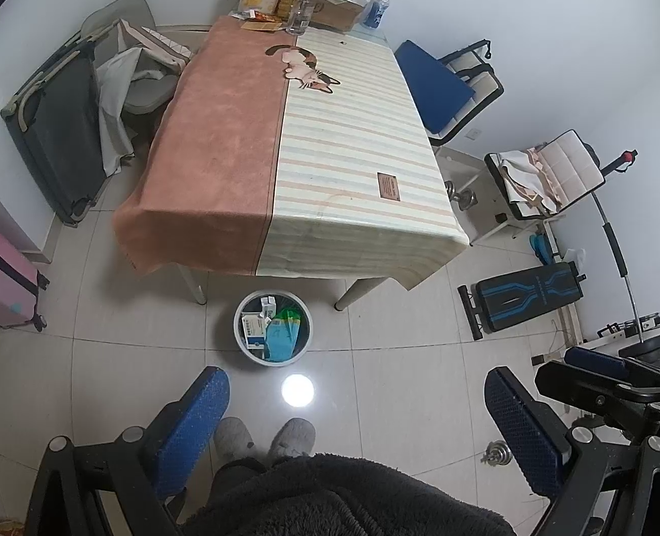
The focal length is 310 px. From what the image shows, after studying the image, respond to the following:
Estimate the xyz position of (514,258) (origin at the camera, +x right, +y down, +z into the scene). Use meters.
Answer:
(1.265, -0.073, 1.874)

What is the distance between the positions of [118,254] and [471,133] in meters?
2.186

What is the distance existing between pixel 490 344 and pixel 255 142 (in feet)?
4.961

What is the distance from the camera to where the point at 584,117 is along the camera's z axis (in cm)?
144.3

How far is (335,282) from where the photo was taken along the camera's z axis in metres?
1.346

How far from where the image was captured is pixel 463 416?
1.274 meters

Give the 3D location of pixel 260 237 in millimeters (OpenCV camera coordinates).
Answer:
(-142, -62, 619)

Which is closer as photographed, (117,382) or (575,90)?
(117,382)

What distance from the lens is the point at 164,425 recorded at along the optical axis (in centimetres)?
8.0

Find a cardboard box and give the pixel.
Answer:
(338,5)

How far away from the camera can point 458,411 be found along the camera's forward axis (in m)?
1.277

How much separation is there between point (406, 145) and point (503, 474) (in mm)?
1653

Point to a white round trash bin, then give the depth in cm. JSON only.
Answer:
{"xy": [239, 324], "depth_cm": 92.1}

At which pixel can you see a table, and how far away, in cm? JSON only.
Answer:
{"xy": [353, 151], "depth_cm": 69.2}

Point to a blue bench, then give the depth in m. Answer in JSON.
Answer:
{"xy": [525, 296], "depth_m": 1.528}

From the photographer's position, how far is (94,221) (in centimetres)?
110.0

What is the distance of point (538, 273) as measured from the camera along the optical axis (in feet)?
5.307

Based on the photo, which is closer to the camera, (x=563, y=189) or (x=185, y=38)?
(x=185, y=38)

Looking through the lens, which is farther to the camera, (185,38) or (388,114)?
(185,38)

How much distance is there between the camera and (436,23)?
1.113 meters

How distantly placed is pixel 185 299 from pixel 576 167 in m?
2.135
